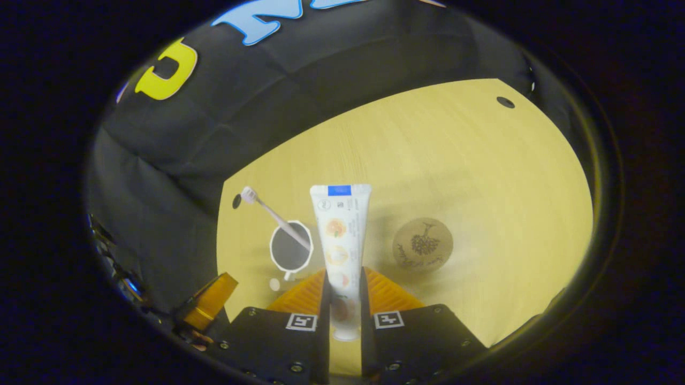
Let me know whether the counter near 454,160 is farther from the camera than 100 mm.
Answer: yes
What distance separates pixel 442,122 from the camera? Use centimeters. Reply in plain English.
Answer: In camera coordinates, pixel 442,122 has a depth of 30.6 cm.
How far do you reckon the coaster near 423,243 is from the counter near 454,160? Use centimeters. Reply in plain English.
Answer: The counter near 454,160 lies at a distance from the coaster near 423,243 of about 18.4 cm.
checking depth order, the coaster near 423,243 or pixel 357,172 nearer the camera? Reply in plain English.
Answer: The coaster near 423,243 and pixel 357,172 differ in depth, and the closer of them is the coaster near 423,243.
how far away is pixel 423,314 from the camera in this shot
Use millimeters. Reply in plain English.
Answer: Pixel 423,314 appears at a camera distance of 62 mm.
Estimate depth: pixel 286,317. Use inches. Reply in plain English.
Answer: Relative to the camera, pixel 286,317 sits at a depth of 2.5 in.
